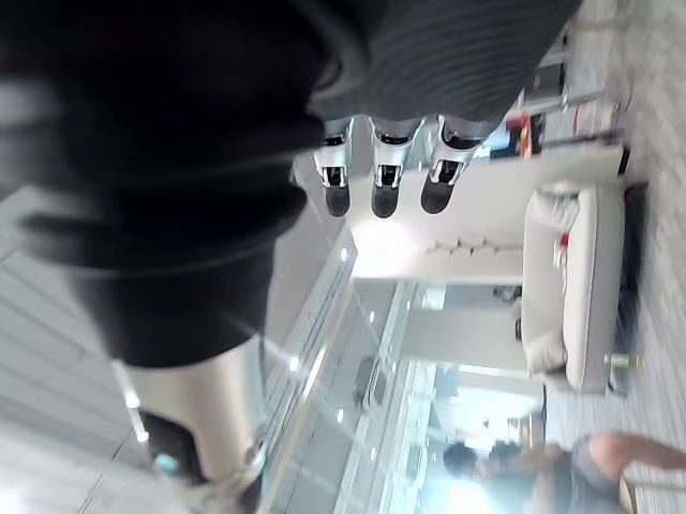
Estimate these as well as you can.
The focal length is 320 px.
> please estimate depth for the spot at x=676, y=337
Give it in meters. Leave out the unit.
1.388
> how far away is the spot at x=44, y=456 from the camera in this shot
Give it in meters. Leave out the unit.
1.547
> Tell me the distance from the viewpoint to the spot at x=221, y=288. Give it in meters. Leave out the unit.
0.068
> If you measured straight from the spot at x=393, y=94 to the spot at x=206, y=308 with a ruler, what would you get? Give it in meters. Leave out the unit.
0.064
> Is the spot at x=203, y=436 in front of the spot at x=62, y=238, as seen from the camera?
no
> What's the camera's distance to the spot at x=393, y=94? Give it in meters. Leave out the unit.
0.075
